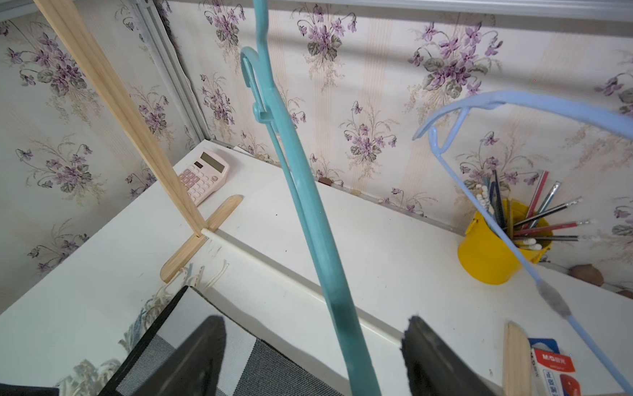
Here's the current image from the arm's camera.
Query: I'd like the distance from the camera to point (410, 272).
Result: roughly 47.1 centimetres
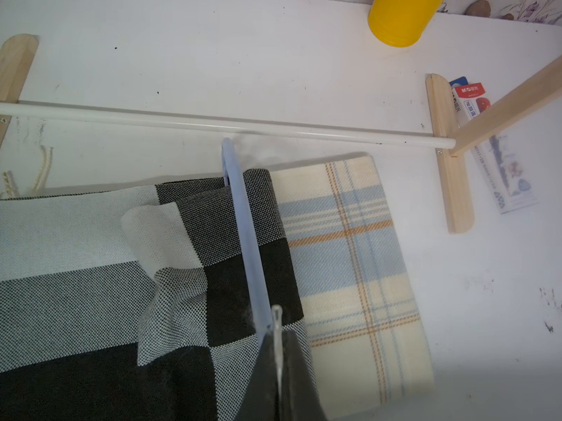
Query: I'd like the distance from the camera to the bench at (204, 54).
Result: roughly 33.5 centimetres
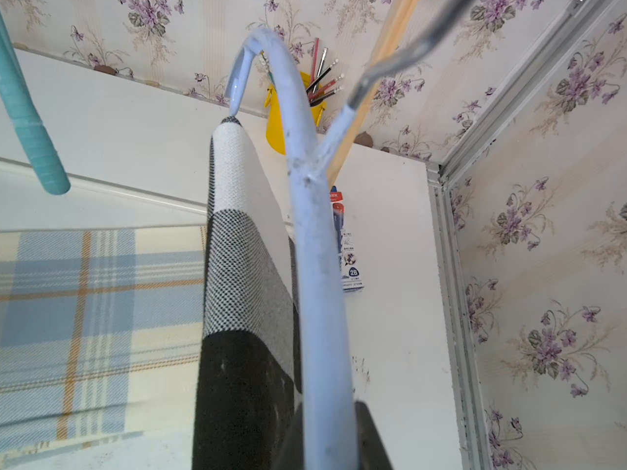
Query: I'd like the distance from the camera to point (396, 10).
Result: roughly 25.3 centimetres
